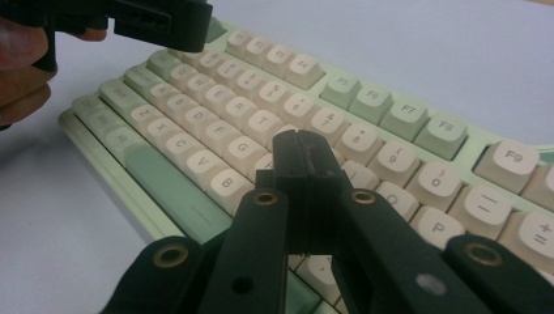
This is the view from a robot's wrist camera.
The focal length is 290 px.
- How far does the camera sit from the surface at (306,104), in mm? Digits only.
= 149
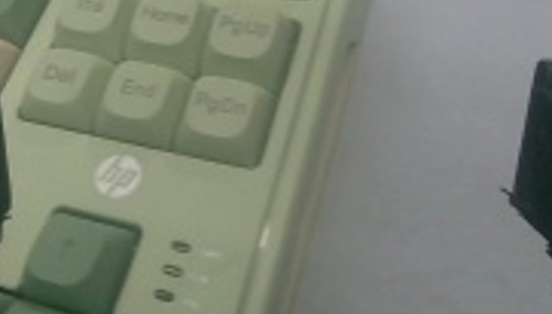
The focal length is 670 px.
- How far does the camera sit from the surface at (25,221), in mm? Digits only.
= 134
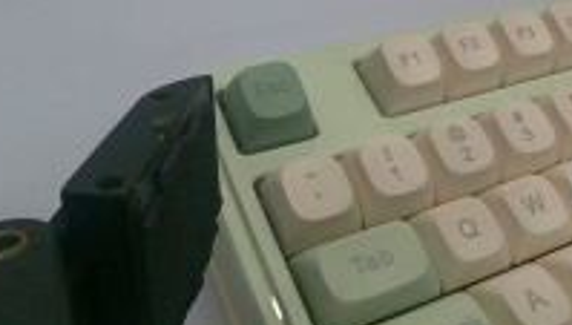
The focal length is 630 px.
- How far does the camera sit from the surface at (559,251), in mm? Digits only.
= 136
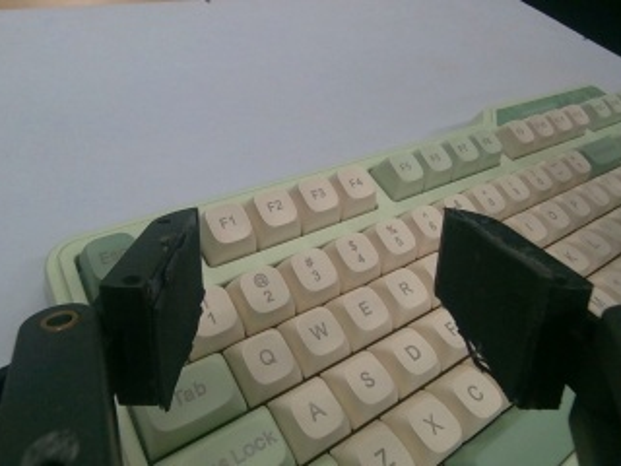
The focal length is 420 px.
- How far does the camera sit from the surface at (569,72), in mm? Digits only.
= 404
